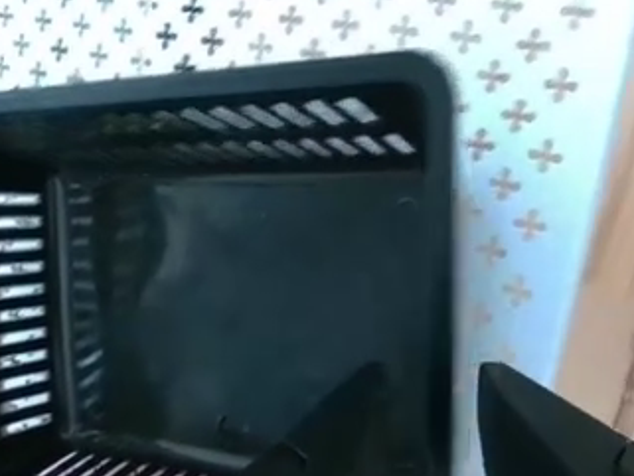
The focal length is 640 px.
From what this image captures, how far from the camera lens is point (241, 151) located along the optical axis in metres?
0.155

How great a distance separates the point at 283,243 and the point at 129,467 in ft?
0.274

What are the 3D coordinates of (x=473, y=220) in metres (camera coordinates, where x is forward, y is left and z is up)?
(0.152, -0.038, 0.004)

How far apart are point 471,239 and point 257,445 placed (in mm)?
85

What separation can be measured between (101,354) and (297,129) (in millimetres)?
113

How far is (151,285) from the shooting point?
195 millimetres

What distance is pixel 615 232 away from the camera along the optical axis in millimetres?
261

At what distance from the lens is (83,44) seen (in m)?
0.205

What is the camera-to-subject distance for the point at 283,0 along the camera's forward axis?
174 mm

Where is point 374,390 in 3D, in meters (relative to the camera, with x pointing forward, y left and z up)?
(0.090, -0.008, -0.022)

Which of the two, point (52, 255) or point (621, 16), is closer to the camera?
point (621, 16)

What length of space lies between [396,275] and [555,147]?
0.049m

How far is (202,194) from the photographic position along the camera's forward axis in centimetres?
18.4

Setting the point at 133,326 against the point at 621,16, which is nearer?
the point at 621,16

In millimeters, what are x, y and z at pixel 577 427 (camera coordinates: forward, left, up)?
(74, -32, -23)

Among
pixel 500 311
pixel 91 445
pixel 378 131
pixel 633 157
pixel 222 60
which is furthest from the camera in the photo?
pixel 633 157

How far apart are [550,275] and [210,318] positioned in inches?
3.75

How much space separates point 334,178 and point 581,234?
0.203 ft

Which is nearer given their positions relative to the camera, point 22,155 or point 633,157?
point 22,155

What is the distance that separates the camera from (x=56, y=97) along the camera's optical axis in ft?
0.444

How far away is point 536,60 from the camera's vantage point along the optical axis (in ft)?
0.475

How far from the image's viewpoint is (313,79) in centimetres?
10.8

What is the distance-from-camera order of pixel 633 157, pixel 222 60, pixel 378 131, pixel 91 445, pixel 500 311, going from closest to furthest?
pixel 378 131
pixel 500 311
pixel 222 60
pixel 91 445
pixel 633 157
